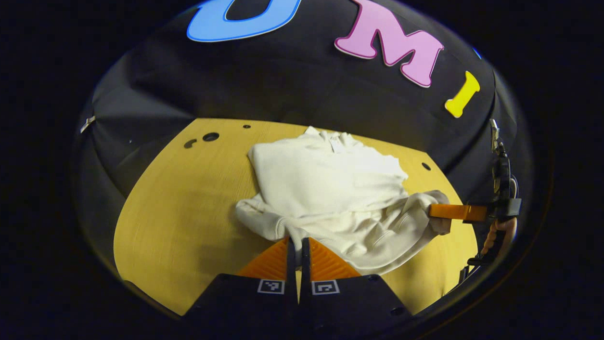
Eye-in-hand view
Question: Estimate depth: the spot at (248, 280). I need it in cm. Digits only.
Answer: 6.1

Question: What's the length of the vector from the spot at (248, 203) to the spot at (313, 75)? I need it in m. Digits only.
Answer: 0.380

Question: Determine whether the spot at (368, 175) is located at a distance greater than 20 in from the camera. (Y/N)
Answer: N

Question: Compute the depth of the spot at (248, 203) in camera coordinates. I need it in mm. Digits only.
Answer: 254

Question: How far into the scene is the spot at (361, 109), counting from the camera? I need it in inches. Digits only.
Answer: 17.0

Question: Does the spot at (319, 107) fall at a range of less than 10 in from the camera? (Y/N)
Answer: N

